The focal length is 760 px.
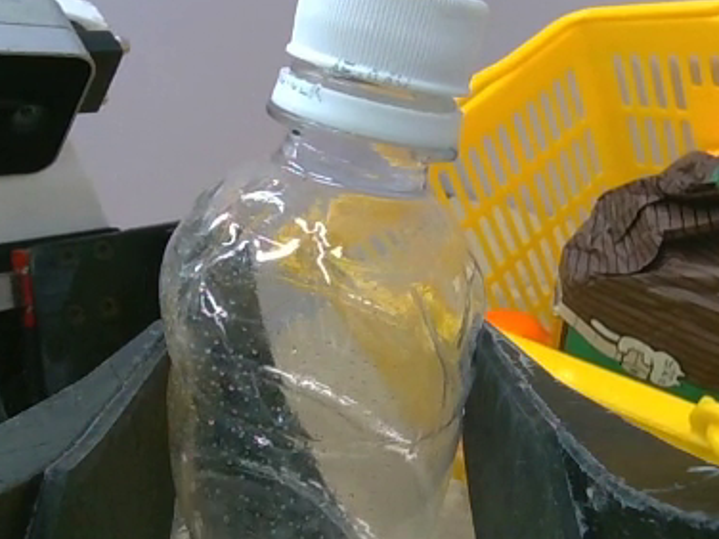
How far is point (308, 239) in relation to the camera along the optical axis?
110 millimetres

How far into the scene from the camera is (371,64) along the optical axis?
108 millimetres

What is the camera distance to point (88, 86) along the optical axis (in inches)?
7.13

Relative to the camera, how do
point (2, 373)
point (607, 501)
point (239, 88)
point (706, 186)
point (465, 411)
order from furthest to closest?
point (239, 88) > point (706, 186) > point (2, 373) > point (465, 411) > point (607, 501)

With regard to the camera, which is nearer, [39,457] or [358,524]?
[39,457]

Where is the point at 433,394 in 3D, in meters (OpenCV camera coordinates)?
(0.011, 0.019, 0.117)

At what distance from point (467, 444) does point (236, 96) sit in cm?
67.1

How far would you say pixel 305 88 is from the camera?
0.112m

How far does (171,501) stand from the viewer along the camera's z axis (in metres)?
0.134

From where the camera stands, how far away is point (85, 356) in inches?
7.35

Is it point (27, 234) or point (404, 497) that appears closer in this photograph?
point (404, 497)

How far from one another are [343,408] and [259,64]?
70.5 centimetres

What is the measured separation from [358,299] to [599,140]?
52.9 cm

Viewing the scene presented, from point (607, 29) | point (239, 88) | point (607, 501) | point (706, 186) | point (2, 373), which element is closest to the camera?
point (607, 501)

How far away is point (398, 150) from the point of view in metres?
0.114

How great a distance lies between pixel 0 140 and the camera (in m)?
0.177

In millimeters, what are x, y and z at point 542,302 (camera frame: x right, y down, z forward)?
(141, 26, 589)

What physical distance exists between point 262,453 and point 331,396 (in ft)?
0.046

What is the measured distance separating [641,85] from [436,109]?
0.496 meters

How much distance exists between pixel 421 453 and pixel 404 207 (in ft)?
0.127

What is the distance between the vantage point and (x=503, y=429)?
0.117 metres

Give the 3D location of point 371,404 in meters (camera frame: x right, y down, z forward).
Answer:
(0.002, 0.020, 0.114)

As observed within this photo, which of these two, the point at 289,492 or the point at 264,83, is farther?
the point at 264,83
